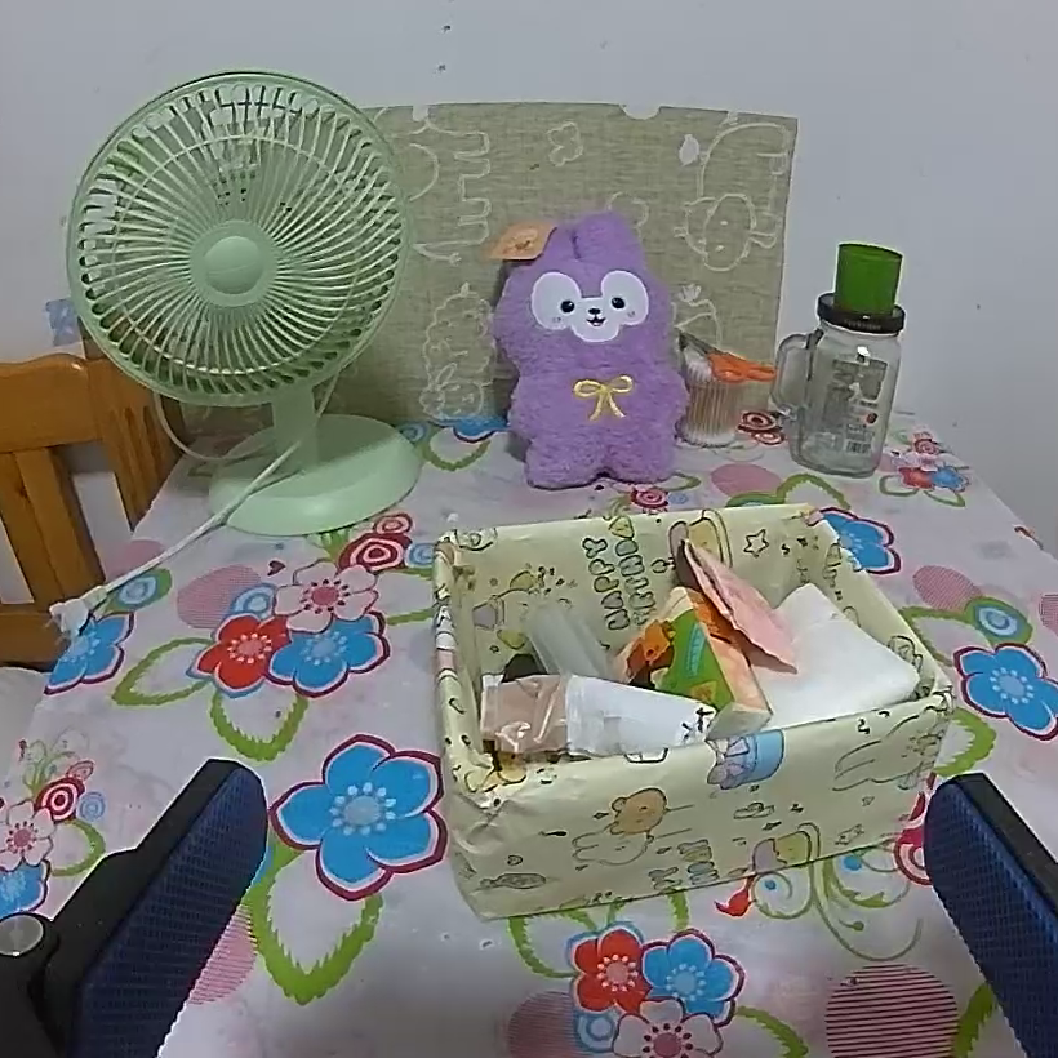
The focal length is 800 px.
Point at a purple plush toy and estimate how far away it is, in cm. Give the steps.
Location: (583, 323)
Opposite edges: (515, 365), (672, 340)
Size in pixels = √((672 − 515)² + (365 − 340)²) = 159 px
True size ≈ 12.5 cm
Distance from the camera = focal length × true size / size in pixels = 800 × 12.5 / 159 = 62.9 cm
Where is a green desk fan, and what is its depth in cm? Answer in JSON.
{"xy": [232, 241], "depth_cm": 39.2}
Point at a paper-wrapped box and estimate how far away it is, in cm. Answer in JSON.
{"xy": [541, 830], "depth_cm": 25.7}
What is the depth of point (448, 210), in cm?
62.0
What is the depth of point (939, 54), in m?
0.581
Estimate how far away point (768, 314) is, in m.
0.706
